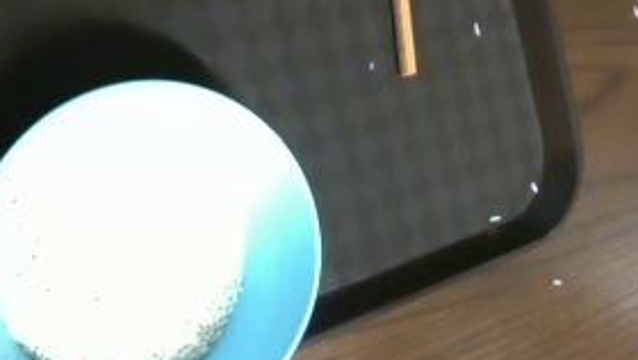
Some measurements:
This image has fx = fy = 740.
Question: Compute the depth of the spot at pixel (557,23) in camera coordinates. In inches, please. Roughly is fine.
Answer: 16 in

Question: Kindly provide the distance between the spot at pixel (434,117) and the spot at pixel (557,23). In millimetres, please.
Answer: 105 mm

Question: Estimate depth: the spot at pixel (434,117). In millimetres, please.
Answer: 360 mm

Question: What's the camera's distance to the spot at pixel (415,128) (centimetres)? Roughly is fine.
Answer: 35 cm

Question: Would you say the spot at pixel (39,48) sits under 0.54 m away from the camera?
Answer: Yes

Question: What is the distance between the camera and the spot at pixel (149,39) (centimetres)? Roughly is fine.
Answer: 29 cm

